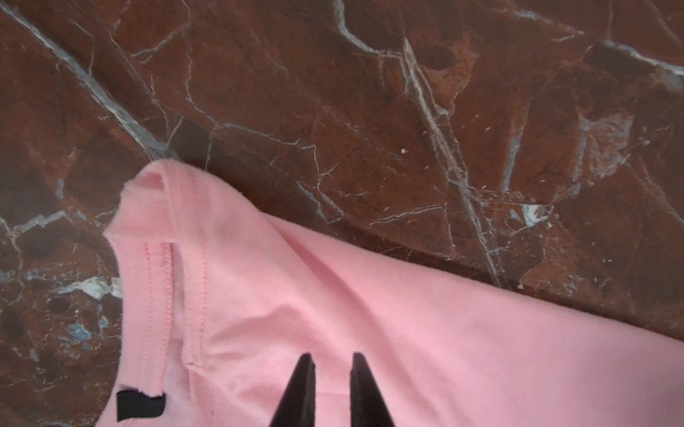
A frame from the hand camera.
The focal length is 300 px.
Between the surface at [81, 357] and the surface at [236, 359], the distance is three inches.
The depth of the surface at [245, 393] is six inches.
The distance of the surface at [245, 393] from the surface at [665, 301] is about eight inches.
distance from the surface at [417, 293] to the surface at [611, 299] is roughly four inches
The surface at [81, 357] lies at roughly six inches from the camera.
